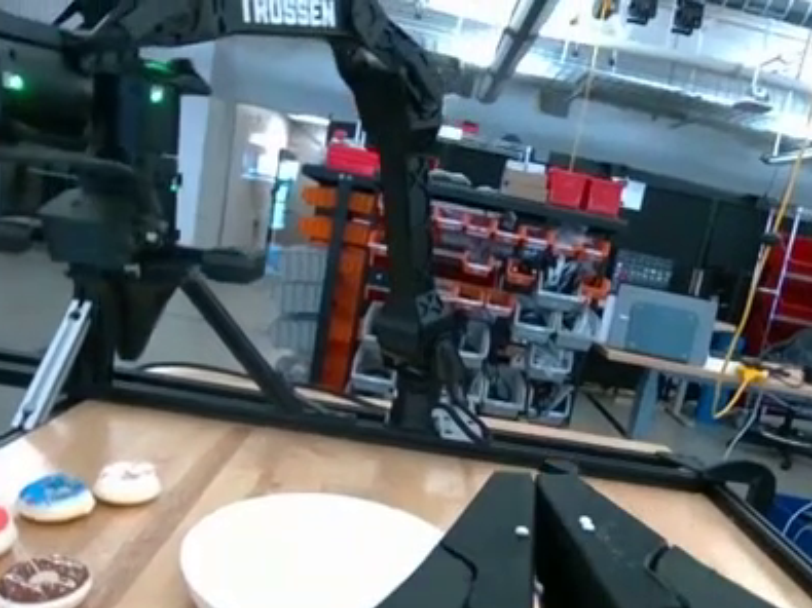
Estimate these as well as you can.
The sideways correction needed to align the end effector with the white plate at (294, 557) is 138 millimeters left.
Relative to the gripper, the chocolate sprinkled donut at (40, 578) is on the left.
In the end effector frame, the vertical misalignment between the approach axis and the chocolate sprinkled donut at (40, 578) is 194 millimeters down.
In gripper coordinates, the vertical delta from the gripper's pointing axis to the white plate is 241 millimeters down.
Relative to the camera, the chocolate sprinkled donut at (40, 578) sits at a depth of 388 millimeters.
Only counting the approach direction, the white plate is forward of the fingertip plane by 310 millimeters.
